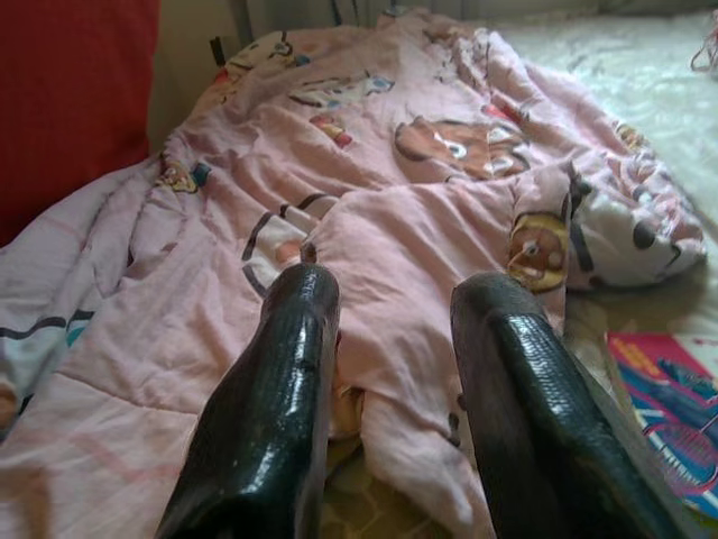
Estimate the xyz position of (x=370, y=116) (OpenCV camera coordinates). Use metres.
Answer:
(0.017, -0.251, 0.735)

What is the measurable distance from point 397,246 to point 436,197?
69 mm

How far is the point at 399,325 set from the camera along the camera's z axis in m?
0.285

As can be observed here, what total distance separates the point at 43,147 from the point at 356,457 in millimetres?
447

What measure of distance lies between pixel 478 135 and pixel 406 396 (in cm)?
49.9

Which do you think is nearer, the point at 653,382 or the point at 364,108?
the point at 653,382

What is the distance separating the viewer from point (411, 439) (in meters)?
0.250

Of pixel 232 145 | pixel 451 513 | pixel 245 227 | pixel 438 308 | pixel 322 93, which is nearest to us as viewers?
pixel 451 513

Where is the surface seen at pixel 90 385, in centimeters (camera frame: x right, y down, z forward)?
(-19.2, 8.2, 32.0)

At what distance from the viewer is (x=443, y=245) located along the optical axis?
36.3 centimetres

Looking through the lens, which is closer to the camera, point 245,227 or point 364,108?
point 245,227

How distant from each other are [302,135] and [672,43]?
0.852 meters

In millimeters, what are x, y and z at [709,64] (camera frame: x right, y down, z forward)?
(633, -372, 809)

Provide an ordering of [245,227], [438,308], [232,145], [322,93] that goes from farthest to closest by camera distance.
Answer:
1. [322,93]
2. [232,145]
3. [245,227]
4. [438,308]

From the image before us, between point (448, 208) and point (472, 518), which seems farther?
point (448, 208)

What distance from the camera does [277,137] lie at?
68.4 centimetres

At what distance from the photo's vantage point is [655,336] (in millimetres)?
354

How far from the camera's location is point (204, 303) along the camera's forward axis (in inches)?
15.99

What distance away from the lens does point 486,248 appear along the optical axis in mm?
368

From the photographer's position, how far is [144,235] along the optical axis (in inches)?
18.31

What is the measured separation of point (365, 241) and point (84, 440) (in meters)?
0.232

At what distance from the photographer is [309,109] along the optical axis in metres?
0.782

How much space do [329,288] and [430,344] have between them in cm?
20.3
